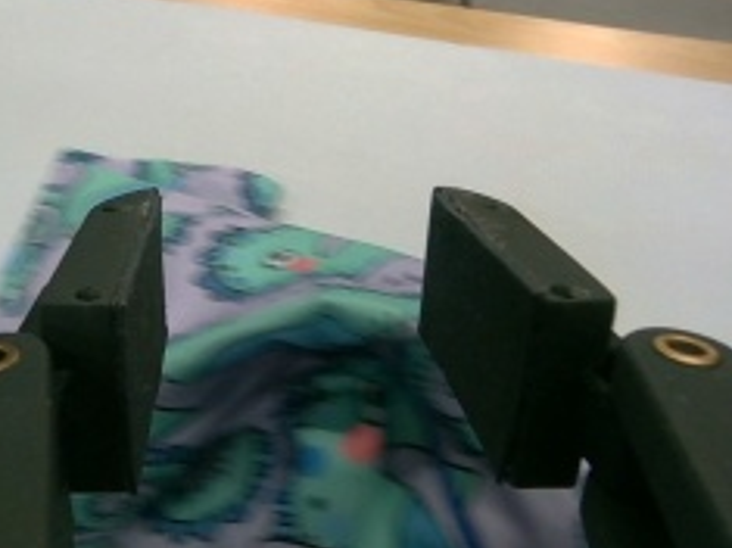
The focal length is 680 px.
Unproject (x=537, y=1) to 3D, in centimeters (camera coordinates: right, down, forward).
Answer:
(50.4, -82.1, 212.8)

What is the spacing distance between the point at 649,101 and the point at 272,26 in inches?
8.84

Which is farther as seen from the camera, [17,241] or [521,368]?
[17,241]

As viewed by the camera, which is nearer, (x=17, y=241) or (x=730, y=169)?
(x=17, y=241)

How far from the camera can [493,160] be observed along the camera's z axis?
13.54 inches

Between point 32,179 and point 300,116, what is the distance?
142 millimetres

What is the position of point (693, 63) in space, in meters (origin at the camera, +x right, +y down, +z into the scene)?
(0.206, -0.135, 0.470)

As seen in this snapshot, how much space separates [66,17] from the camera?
1.388ft

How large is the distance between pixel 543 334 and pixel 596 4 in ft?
7.550

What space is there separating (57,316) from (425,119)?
1.028 ft

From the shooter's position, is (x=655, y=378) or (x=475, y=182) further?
(x=475, y=182)

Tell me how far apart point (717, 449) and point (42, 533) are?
5.7cm

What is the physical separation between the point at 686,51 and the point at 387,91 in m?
0.224

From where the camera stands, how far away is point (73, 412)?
0.075 m

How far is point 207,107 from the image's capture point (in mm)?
359

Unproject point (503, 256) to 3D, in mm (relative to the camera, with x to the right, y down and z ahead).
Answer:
(17, -2, 90)

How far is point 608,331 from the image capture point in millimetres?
84

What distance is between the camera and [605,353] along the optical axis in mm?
84

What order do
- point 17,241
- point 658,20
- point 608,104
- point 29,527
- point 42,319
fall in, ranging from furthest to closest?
1. point 658,20
2. point 608,104
3. point 17,241
4. point 42,319
5. point 29,527

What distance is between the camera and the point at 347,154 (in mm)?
337

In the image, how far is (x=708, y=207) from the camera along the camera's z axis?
32.9 centimetres

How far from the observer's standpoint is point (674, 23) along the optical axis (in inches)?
81.70

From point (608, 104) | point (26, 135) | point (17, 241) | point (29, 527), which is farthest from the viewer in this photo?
point (608, 104)
